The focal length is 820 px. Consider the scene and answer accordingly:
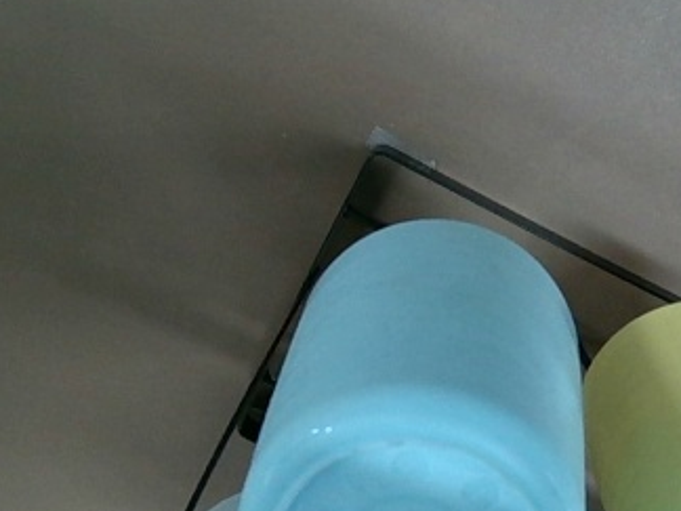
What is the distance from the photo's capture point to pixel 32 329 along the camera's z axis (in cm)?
35.0

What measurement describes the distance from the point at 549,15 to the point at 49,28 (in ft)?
0.59

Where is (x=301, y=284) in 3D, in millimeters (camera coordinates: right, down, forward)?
(-14, 12, 329)

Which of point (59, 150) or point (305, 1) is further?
point (59, 150)

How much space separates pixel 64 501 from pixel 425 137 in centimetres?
22.2

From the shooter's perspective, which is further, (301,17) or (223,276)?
(223,276)

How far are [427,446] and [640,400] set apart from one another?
0.11 metres

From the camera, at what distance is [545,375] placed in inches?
5.59

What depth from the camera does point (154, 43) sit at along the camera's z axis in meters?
0.31

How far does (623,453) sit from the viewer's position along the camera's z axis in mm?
202

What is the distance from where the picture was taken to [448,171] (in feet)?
1.01

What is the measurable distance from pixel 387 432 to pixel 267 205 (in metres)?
0.21

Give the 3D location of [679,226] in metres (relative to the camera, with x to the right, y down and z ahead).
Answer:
(0.132, -0.011, 0.301)

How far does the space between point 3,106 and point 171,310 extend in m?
0.10

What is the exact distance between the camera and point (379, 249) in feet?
0.59

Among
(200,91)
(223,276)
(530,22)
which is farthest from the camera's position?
(223,276)

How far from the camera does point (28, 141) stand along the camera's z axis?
326mm

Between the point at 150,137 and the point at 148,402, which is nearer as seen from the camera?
the point at 150,137

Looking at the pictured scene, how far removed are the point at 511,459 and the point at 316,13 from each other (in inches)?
8.46

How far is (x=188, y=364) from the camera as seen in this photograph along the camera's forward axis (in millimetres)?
346

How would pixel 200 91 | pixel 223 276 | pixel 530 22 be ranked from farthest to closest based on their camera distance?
pixel 223 276 > pixel 200 91 > pixel 530 22

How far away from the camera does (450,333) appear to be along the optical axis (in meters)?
0.14

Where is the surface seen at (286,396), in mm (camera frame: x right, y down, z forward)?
(-8, 24, 141)
